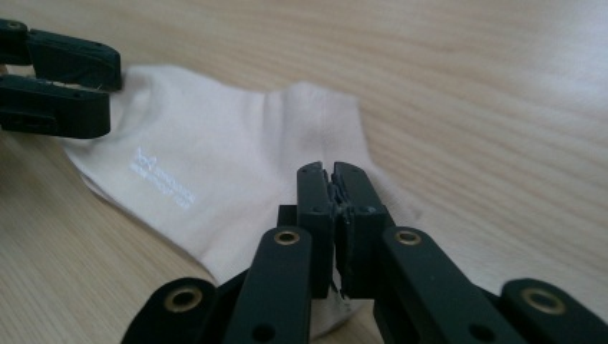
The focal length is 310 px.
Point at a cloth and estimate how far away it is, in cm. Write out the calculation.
Pixel: (204, 151)
Edges: (104, 197), (359, 119)
Apparent size = √((359 − 104)² + (197 − 119)²) = 267 px
Physical size ≈ 12.3 cm
Distance from the camera = focal length × physical size ÷ apparent size = 310 × 12.3 ÷ 267 = 14.3 cm
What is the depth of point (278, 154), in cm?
12.5
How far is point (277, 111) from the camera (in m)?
0.14
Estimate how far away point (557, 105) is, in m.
0.13
